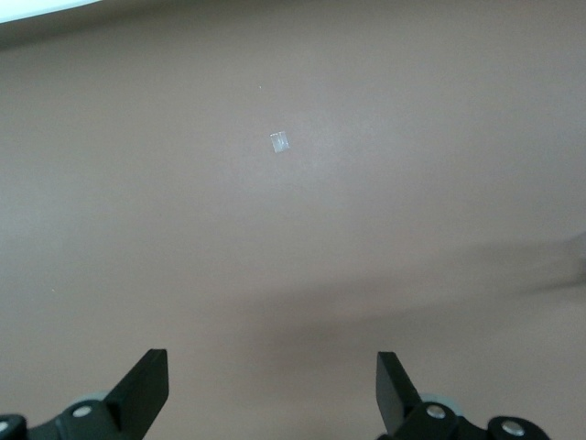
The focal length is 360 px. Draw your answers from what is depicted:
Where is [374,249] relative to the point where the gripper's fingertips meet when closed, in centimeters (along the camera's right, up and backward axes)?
(13.4, 2.2, -39.7)

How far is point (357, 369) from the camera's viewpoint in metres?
0.576

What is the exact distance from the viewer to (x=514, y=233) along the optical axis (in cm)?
54.2

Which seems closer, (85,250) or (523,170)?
(523,170)

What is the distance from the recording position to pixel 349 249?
22.22 inches

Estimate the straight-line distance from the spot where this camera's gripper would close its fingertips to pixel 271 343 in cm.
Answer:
44.4

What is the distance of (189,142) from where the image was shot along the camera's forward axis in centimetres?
57.2

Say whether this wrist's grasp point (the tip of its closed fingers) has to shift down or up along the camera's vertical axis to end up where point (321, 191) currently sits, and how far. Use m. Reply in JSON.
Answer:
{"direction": "up", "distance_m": 0.114}

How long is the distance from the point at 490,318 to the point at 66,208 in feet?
2.358

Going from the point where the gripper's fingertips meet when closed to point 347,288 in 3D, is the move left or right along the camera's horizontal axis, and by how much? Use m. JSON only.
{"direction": "right", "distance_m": 0.093}

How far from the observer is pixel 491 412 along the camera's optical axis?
0.561m

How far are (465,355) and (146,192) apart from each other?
1.899 ft

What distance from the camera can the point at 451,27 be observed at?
0.527 metres

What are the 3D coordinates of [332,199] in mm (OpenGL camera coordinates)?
(58, 39, -561)

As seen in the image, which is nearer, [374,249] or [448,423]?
[448,423]

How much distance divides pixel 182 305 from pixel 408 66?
1.722ft

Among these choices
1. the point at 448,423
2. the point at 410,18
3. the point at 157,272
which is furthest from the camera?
the point at 157,272

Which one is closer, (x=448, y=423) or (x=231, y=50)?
(x=448, y=423)

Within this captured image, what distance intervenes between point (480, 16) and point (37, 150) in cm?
73.9

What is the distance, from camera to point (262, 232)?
22.59 inches

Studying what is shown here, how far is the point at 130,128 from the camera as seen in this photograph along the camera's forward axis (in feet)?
1.899

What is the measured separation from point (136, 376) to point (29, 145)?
642 mm

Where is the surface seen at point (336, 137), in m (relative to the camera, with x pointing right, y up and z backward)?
(0.063, 0.135, -0.553)

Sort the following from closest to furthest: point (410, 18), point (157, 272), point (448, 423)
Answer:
point (448, 423) < point (410, 18) < point (157, 272)

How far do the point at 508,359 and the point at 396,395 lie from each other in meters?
0.553

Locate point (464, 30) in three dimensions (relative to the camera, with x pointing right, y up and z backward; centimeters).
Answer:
(25.3, 28.9, -52.6)

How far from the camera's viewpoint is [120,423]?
0.368 feet
